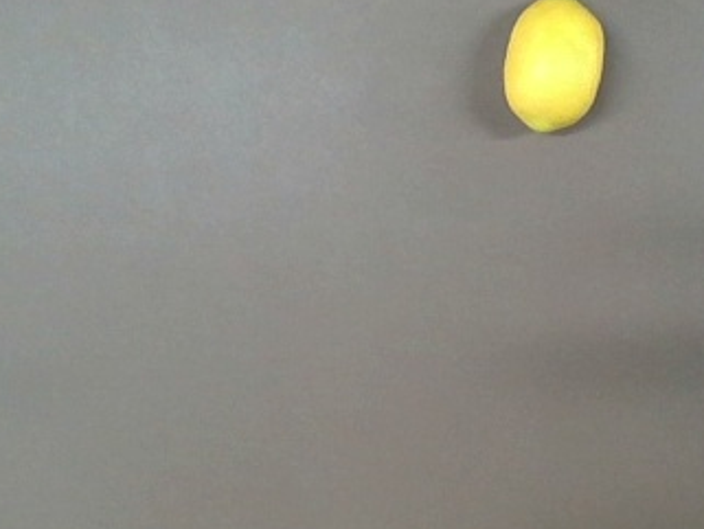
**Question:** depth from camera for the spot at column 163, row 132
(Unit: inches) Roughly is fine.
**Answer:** 24 in.

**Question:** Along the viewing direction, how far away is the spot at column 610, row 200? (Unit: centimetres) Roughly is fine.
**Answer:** 57 cm.

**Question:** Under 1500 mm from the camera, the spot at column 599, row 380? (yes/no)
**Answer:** Yes.

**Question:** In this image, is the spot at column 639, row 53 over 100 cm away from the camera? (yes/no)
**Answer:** No.

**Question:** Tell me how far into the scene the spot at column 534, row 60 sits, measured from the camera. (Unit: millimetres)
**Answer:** 515 mm.

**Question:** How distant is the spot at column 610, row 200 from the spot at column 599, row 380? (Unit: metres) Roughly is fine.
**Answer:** 0.13 m.

